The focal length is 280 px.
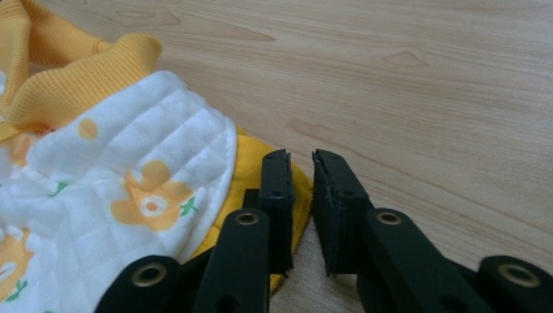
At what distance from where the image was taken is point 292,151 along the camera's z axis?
12.2cm

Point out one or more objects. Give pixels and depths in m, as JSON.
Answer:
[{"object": "yellow sleeve frill", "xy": [252, 162], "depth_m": 0.099}]

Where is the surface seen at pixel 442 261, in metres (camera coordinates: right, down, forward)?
(0.033, 0.020, 0.055)

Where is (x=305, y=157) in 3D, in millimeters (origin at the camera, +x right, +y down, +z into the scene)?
(13, 0, 120)

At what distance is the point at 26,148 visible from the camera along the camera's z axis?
0.101m

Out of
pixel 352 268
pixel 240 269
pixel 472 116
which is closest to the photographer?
pixel 240 269

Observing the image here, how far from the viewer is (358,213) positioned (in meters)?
0.073

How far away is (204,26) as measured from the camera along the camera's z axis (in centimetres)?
17.9

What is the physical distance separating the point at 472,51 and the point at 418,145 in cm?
6.4

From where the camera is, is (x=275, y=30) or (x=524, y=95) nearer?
(x=524, y=95)

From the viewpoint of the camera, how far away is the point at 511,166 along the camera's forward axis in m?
0.105

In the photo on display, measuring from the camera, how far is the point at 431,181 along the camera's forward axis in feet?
0.348

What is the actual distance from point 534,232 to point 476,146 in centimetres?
3.5

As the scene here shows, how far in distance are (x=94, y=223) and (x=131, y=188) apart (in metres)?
0.015

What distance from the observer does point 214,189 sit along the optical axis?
0.311 feet

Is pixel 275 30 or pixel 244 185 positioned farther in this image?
pixel 275 30

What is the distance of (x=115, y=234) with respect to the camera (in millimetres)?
84

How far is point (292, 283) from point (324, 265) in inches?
0.48
